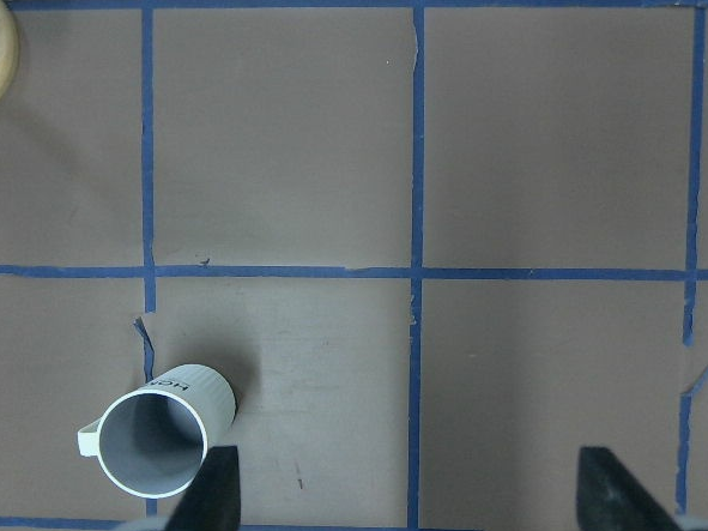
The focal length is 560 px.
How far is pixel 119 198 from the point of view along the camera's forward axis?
19.87 inches

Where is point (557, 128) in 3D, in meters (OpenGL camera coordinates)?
(0.179, 0.120, -0.485)

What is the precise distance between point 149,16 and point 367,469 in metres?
0.452

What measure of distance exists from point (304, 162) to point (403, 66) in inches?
4.75

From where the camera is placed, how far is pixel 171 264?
1.661 feet

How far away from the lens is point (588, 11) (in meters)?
0.478

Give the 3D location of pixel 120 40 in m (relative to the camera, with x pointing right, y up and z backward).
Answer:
(-0.208, 0.201, -0.496)

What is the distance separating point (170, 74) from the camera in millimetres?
496

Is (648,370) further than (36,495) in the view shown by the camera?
No

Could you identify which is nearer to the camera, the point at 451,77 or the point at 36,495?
the point at 451,77

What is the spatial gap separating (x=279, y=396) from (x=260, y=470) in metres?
0.072

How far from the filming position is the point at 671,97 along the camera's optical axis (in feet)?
1.571

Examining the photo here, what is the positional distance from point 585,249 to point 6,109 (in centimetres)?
53.4

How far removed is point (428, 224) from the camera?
1.621 feet

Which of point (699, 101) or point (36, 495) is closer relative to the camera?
point (699, 101)

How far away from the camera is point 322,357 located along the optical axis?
1.658 ft

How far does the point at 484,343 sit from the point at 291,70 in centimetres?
29.8

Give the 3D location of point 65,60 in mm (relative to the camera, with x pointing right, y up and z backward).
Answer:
(-259, 184, -499)

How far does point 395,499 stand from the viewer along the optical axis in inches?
20.05

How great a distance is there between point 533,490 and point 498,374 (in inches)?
4.38

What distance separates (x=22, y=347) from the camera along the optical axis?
1.695ft
